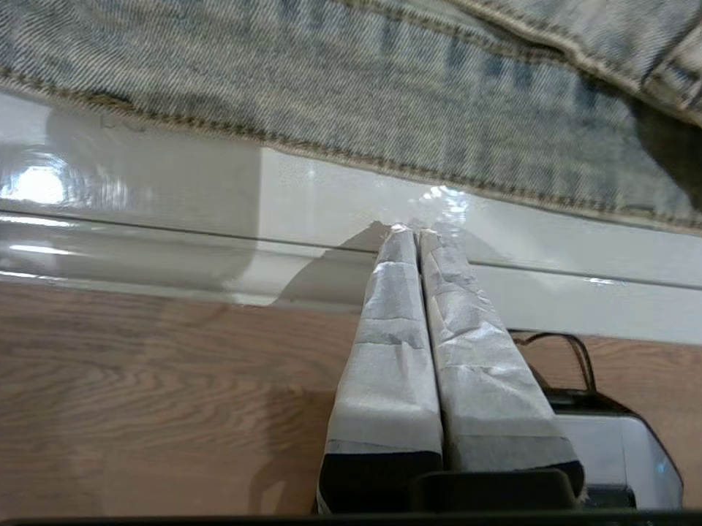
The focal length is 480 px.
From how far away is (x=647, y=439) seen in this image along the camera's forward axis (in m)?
0.566

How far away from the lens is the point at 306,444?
31.31 inches

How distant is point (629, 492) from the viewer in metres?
0.575

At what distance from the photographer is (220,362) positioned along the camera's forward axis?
75.9 centimetres

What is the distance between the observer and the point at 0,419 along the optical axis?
2.434ft

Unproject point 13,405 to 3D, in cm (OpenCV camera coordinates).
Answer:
(-51.1, 21.7, 74.0)

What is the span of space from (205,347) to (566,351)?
0.604 meters

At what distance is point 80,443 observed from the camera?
29.80 inches

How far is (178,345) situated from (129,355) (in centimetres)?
7.4

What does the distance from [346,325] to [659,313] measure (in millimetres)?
554

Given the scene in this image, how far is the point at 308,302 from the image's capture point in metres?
0.755

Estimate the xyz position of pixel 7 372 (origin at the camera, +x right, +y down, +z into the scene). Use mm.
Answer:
(-514, 166, 734)

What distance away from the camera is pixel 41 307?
2.377 ft

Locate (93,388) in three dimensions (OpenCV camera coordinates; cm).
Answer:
(-39.4, 19.4, 74.7)

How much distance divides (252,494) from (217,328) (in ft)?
0.959

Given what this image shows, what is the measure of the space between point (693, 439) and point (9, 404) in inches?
46.35

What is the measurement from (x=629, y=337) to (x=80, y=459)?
36.91 inches

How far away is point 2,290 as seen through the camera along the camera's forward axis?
28.26 inches
